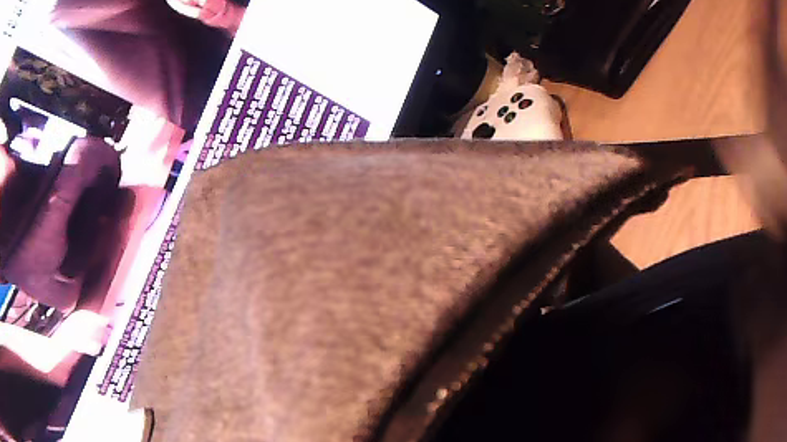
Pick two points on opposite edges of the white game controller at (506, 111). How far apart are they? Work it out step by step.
Actual size ≈ 7.1 cm
Edge pixels: (474, 111), (560, 111)
Size in pixels = 560 - 474 = 86 px
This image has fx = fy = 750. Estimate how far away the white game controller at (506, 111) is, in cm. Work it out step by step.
Distance from the camera = focal length × actual size / size in pixels = 750 × 7.1 / 86 = 61.9 cm
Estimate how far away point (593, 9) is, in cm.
59.6
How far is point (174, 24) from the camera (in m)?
0.527
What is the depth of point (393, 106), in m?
0.591
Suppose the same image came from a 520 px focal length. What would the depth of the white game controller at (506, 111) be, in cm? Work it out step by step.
Distance from the camera = focal length × actual size / size in pixels = 520 × 7.1 / 86 = 42.9 cm
